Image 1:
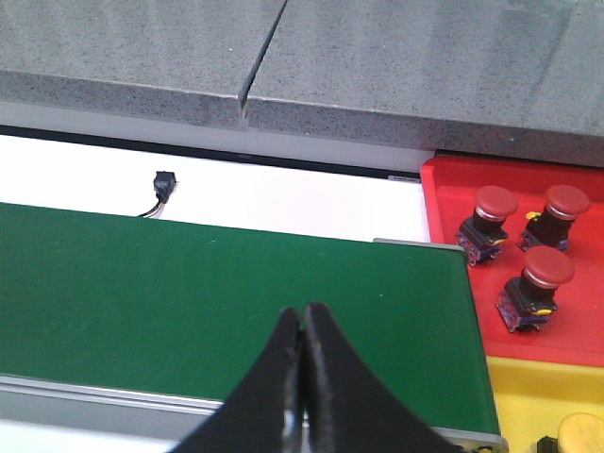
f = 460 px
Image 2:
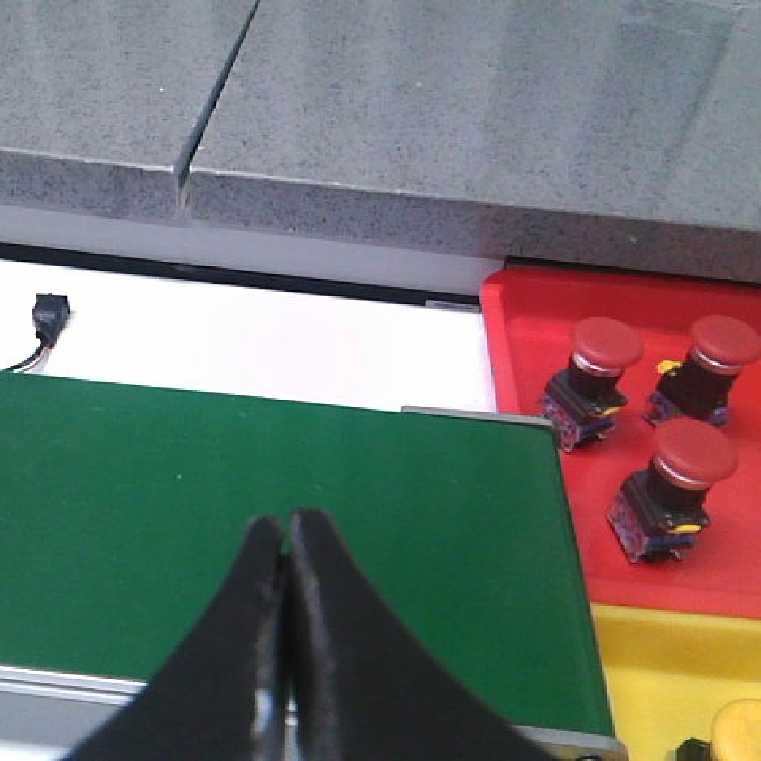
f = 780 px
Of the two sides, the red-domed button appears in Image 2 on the right.
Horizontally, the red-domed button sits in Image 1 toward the right.
